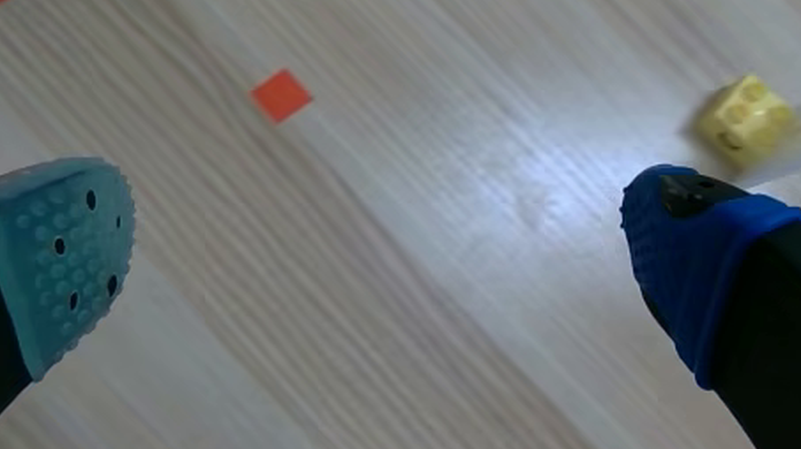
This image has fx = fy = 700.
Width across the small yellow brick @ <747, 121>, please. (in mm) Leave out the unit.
38

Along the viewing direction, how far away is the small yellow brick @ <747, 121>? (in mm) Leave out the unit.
343

